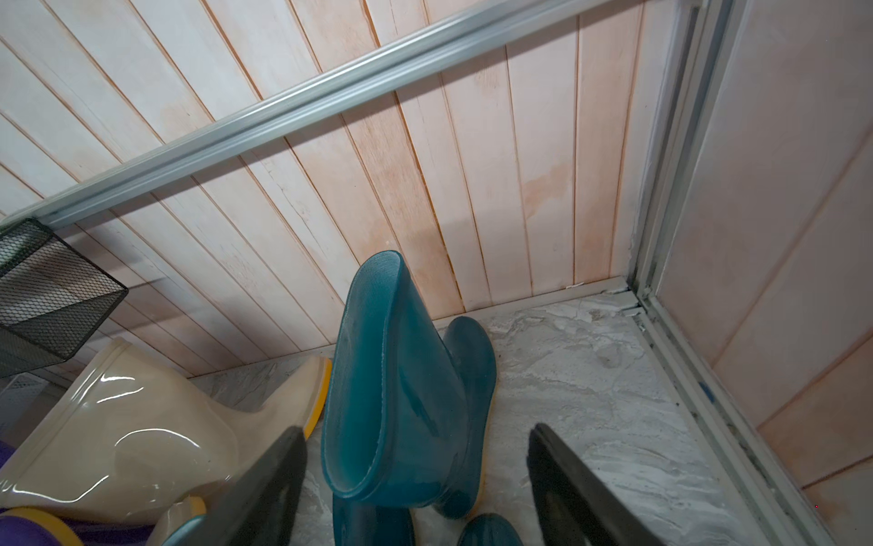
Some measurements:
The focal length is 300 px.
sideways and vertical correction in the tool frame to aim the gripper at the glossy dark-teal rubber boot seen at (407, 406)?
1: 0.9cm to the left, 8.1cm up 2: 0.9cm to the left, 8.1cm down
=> 2
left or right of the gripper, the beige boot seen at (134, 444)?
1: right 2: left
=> 2
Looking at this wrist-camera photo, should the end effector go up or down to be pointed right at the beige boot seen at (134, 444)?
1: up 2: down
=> 2
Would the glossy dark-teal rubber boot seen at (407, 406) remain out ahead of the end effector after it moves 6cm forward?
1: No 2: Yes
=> 2
